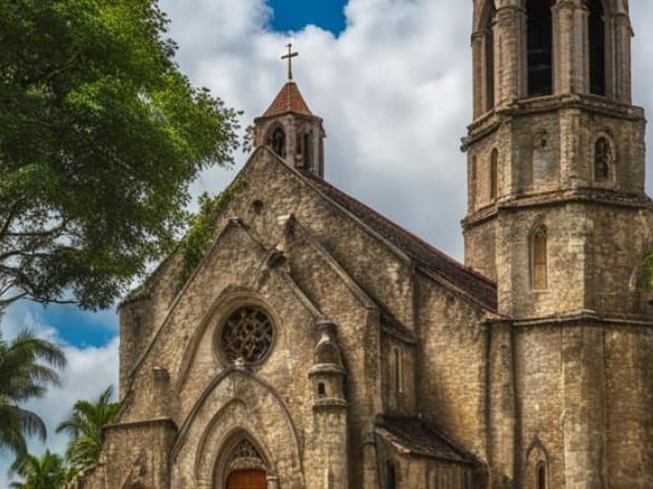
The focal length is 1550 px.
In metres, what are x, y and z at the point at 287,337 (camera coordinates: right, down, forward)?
(-0.87, 2.07, 34.44)

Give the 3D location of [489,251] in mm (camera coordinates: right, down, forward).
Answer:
(4009, 181, 38275)

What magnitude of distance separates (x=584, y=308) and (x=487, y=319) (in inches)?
82.9

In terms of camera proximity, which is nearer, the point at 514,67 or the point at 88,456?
the point at 514,67

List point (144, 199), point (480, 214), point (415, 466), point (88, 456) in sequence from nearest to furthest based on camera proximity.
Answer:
point (144, 199), point (415, 466), point (480, 214), point (88, 456)

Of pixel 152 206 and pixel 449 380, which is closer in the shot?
pixel 152 206

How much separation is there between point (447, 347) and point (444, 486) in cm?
352

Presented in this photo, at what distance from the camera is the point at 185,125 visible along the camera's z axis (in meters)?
23.5

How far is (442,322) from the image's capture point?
112ft

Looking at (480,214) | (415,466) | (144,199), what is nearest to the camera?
(144,199)

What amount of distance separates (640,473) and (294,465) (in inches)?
286

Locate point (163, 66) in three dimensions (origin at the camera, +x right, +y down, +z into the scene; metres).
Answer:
(-2.52, -2.75, 23.88)

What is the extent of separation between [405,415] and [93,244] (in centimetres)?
1292

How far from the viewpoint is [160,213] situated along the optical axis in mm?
22738

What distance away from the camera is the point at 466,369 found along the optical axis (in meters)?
33.5

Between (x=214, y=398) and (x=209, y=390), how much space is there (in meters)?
0.23

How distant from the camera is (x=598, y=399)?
32.2 metres

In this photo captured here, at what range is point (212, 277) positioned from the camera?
3613cm

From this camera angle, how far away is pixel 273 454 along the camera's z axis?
33408mm

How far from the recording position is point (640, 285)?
33.7m

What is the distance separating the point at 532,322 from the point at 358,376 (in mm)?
3882

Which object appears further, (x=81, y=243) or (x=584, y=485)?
(x=584, y=485)

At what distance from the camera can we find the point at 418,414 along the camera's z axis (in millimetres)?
34184
